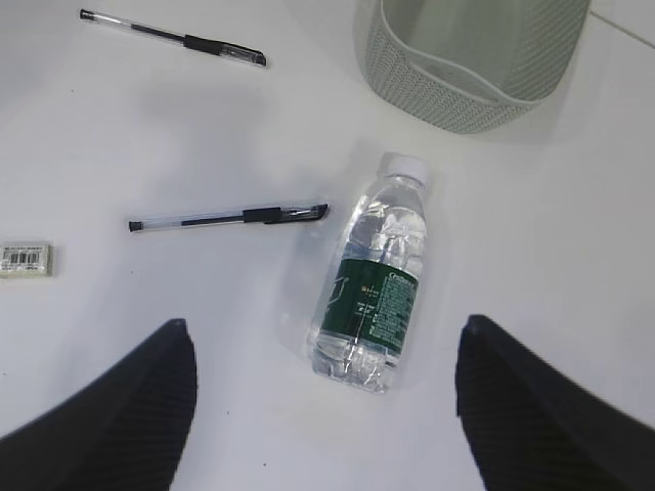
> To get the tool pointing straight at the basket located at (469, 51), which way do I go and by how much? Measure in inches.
5.7 inches right and 1.0 inches up in the end effector's frame.
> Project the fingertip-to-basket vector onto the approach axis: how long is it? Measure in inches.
The basket is 15.7 inches ahead.
